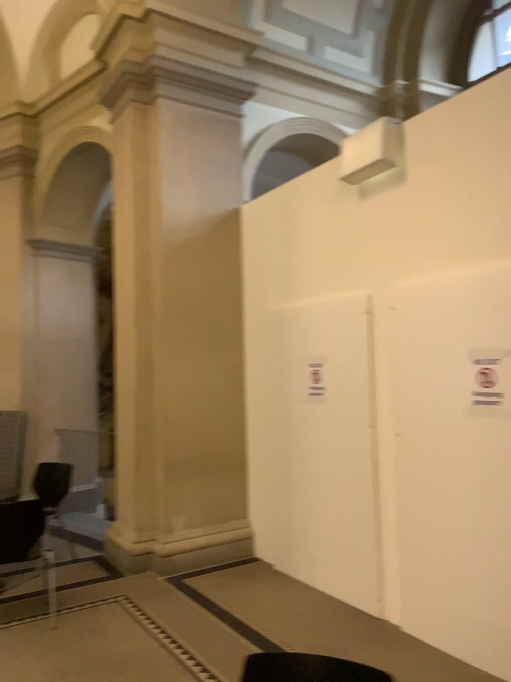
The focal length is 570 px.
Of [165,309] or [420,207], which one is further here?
[165,309]

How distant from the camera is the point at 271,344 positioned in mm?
4699

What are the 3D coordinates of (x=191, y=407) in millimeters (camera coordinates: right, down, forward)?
(-555, 586, 4844)

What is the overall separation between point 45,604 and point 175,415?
1663 mm

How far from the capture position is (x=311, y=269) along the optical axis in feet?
14.1

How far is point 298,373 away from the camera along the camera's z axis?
14.4ft

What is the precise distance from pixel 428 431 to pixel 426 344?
0.51 meters

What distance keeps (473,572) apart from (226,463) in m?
2.41

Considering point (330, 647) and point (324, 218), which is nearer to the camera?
point (330, 647)

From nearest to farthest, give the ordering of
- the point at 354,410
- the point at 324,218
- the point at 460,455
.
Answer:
the point at 460,455, the point at 354,410, the point at 324,218

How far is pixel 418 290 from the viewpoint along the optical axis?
3408 mm

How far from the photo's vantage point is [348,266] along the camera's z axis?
396 centimetres

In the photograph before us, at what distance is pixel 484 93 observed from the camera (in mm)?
3070

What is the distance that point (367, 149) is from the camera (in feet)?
11.8

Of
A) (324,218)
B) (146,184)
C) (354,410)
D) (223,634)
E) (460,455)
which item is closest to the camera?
(460,455)

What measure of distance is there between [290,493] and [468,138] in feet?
9.31

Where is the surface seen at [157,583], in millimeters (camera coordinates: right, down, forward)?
(-743, 1822, 4227)

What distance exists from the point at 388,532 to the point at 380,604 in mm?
471

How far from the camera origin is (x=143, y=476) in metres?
4.75

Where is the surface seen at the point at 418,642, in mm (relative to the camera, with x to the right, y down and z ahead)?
(930, 1745, 3266)

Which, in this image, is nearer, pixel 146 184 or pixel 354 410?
pixel 354 410

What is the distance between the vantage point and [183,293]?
4871 millimetres

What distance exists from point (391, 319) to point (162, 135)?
2.70 metres
